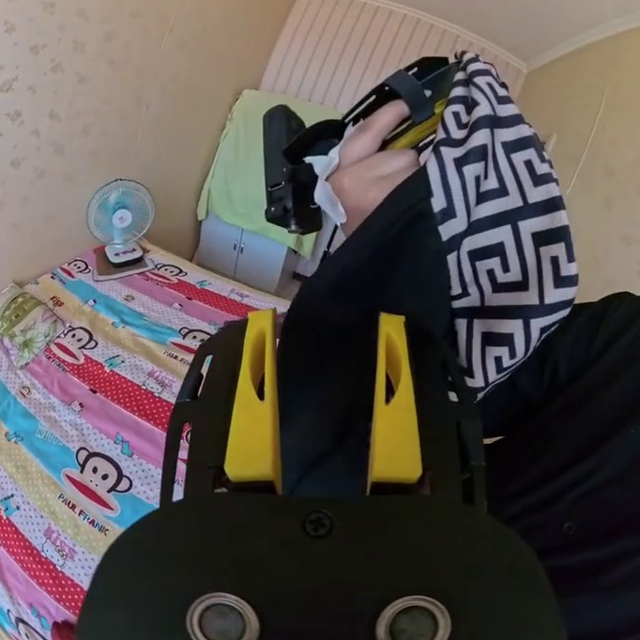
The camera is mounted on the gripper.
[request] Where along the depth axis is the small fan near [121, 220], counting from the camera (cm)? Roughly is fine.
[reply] 102 centimetres
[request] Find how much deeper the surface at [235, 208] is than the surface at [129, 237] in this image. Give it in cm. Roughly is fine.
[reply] 82 centimetres
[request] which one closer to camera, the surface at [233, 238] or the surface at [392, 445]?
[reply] The surface at [392, 445]
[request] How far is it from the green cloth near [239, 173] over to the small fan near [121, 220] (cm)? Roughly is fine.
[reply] 109 centimetres
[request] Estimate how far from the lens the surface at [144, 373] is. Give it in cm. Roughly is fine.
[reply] 80 centimetres
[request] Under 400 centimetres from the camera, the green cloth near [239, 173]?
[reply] Yes
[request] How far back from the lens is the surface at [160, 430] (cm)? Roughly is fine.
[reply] 67 centimetres
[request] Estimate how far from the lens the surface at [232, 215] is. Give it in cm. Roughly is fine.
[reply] 197 centimetres
